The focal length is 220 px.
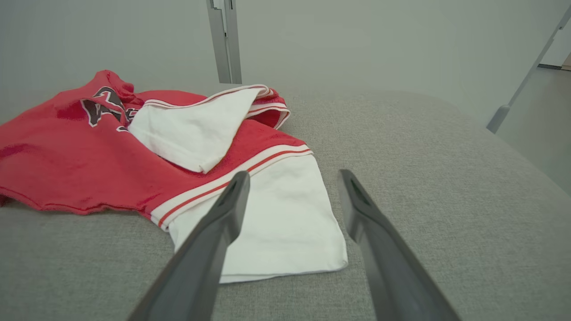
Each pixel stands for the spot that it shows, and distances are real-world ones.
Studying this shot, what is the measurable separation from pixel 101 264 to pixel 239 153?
139 mm

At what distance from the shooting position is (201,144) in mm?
223

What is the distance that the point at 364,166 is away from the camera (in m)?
0.25

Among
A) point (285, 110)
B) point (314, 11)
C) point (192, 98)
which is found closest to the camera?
point (285, 110)

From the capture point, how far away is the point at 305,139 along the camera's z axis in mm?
278

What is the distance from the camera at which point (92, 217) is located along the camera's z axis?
0.18 meters

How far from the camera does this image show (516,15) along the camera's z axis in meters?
0.60

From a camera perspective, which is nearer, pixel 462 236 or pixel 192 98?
pixel 462 236

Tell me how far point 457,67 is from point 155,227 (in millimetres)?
914

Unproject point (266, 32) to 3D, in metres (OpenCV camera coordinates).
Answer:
(-0.055, -0.376, 0.645)

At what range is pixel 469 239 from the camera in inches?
7.39

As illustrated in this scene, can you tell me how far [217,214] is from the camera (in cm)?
8.1

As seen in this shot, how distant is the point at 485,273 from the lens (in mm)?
166

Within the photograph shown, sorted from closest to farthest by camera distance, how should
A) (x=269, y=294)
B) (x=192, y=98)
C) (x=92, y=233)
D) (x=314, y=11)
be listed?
1. (x=269, y=294)
2. (x=92, y=233)
3. (x=192, y=98)
4. (x=314, y=11)

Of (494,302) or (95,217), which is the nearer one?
(494,302)

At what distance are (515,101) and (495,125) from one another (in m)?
0.10

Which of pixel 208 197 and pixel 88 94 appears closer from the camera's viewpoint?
pixel 208 197

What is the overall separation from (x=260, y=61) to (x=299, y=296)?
685mm

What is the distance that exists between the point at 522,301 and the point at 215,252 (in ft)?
0.75

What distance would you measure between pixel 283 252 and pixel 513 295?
0.18m

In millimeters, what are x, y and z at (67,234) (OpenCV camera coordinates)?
(-178, 61, 171)

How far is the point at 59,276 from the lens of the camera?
151mm

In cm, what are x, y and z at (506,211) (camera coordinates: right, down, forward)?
(22.5, 5.2, 21.5)
